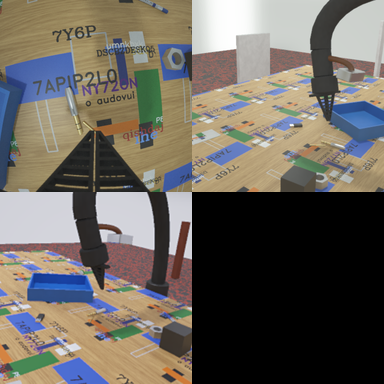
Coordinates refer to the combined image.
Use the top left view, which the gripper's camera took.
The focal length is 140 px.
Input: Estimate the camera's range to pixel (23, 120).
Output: 19 centimetres
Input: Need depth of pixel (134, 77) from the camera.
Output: 20 centimetres
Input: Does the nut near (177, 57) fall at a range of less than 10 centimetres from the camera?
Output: no
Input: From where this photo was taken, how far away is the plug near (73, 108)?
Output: 18 centimetres
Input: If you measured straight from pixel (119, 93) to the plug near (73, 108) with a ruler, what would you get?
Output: 7 centimetres
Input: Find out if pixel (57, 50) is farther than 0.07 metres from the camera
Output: yes
